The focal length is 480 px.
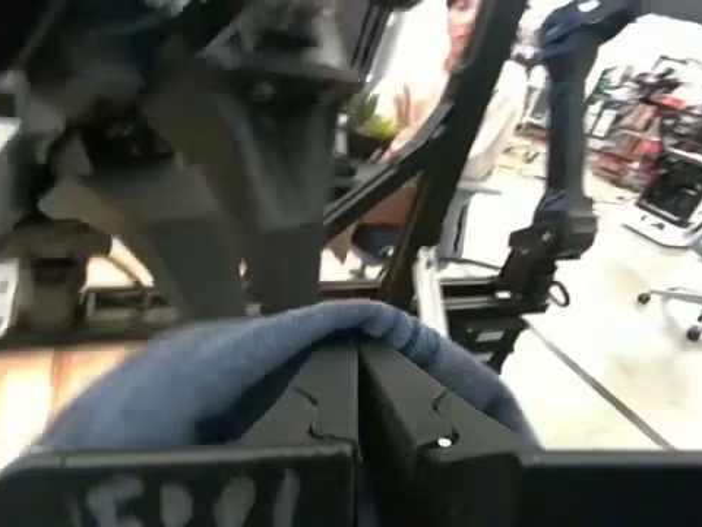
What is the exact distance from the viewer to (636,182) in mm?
4232

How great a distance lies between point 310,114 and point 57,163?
8.7 cm

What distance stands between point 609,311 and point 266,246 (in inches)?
118.47

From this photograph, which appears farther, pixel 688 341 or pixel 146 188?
pixel 688 341

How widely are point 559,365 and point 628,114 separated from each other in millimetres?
3207

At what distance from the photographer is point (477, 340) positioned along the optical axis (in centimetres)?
65.1

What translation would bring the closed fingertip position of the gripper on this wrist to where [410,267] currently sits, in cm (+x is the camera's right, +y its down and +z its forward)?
(6.2, -1.6, 41.9)

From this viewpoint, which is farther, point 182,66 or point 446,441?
point 182,66

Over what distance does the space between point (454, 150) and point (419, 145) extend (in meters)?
0.04

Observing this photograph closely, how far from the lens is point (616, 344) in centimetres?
242.3

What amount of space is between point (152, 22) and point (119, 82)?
0.063 feet

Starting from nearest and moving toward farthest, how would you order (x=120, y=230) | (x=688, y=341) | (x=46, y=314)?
1. (x=120, y=230)
2. (x=46, y=314)
3. (x=688, y=341)

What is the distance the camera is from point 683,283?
3.42 meters

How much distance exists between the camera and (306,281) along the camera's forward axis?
5.37 inches

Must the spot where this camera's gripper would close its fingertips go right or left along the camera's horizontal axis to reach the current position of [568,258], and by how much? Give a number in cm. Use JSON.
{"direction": "right", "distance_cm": 28.6}

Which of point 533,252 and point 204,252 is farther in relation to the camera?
point 533,252

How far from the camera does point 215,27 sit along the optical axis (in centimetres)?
11.4

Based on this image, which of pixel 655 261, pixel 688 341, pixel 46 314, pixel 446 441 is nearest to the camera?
pixel 446 441

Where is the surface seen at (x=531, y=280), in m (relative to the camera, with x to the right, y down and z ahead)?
(0.246, 0.023, 0.667)

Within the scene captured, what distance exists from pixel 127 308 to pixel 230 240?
0.32m

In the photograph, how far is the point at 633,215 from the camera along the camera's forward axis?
4138 millimetres

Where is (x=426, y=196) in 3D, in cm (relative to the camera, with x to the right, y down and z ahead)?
(7.4, -6.7, 48.4)

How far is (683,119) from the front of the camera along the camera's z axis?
3969mm

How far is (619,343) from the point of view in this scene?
2447 millimetres

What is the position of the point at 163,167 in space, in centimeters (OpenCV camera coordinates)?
(-6.4, -3.3, 15.7)

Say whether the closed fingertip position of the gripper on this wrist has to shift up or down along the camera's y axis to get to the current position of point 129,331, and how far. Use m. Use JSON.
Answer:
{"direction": "down", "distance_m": 0.042}

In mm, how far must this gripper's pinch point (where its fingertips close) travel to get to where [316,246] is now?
39
